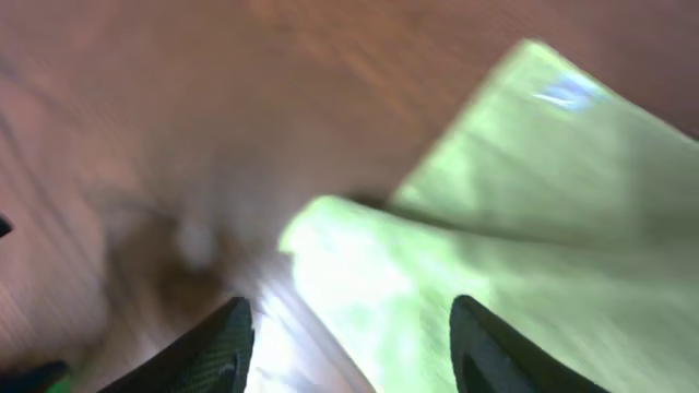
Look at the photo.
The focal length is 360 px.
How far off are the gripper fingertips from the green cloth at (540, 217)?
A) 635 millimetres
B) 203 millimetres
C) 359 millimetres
B
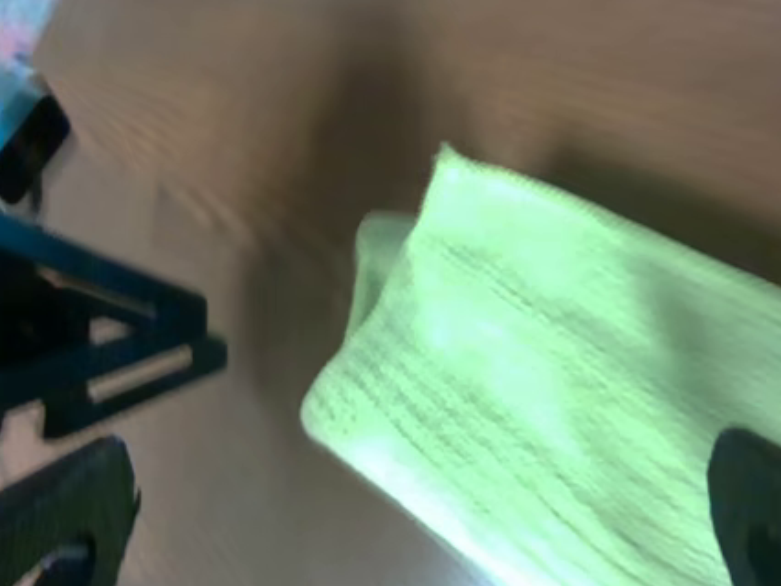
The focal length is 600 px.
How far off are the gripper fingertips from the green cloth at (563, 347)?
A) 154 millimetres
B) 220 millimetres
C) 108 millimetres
C
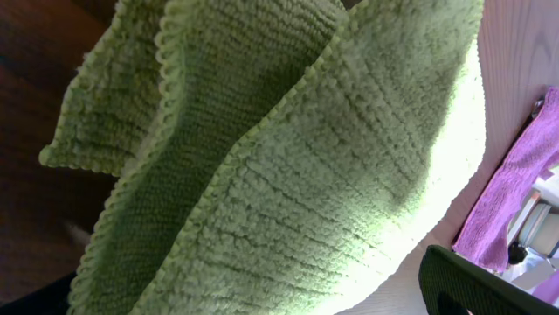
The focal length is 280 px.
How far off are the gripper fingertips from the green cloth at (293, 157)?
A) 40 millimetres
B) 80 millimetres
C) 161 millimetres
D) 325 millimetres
A
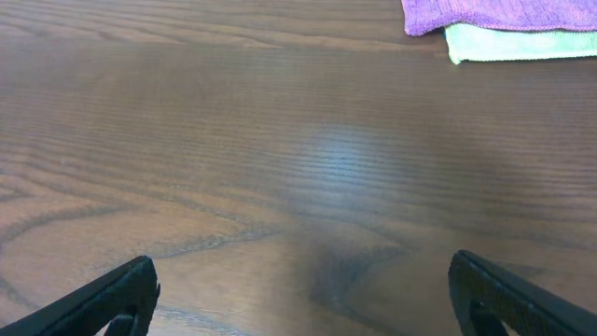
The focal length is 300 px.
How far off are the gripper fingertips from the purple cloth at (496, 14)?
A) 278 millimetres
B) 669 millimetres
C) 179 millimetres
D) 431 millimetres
A
